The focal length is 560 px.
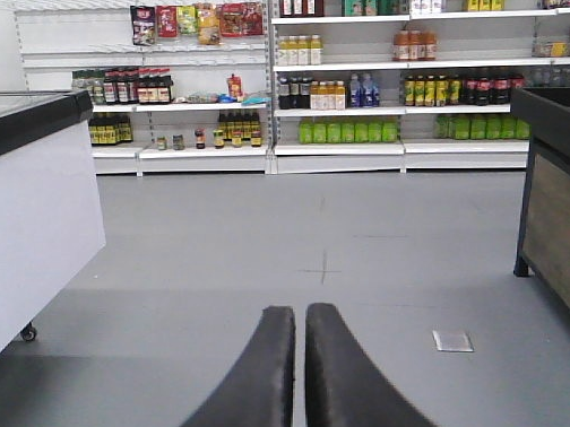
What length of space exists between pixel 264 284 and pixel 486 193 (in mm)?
1698

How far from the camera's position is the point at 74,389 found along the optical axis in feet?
5.514

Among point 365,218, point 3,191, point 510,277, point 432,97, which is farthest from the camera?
point 432,97

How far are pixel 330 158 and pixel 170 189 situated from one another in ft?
3.581

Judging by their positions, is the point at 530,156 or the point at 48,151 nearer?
the point at 48,151

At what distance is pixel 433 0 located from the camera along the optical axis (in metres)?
3.572

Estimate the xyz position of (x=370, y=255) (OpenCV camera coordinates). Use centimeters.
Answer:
(38.3, 19.2, 251.7)

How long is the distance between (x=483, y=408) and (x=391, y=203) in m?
1.764

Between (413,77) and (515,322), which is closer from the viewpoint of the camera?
(515,322)

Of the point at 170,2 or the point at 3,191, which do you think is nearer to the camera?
the point at 3,191

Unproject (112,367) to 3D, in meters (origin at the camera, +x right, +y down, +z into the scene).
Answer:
(-0.539, 0.483, 1.772)

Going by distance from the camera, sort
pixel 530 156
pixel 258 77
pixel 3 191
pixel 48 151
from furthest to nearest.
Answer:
pixel 258 77
pixel 530 156
pixel 48 151
pixel 3 191

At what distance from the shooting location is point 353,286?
223.7 cm

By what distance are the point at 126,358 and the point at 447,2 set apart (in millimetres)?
3161

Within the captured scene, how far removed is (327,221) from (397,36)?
1578mm

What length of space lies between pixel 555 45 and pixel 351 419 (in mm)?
4189

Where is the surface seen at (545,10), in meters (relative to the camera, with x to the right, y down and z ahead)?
(1.648, -1.287, 3.527)

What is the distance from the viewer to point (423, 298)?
6.978ft

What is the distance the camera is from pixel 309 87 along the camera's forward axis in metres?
3.805

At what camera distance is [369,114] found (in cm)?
375.6

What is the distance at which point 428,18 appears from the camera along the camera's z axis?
3.775m

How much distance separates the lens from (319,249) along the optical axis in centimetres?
260.5

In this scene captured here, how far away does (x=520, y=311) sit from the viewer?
2011 mm
